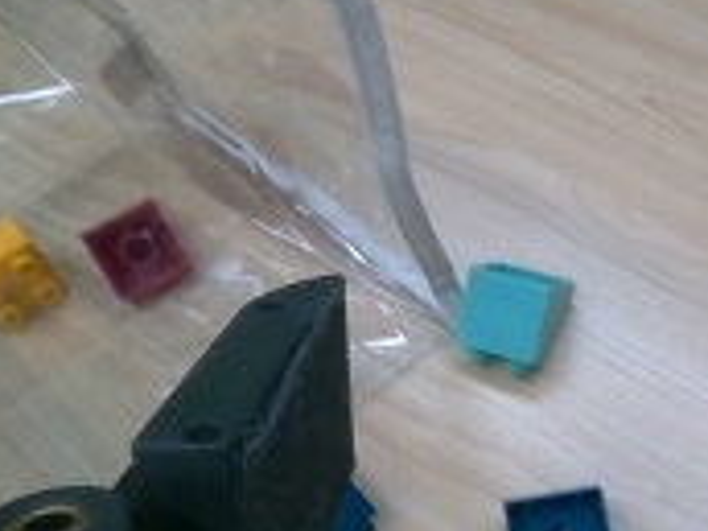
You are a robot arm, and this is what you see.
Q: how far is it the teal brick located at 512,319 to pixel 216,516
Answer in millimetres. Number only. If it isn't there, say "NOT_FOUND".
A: 248
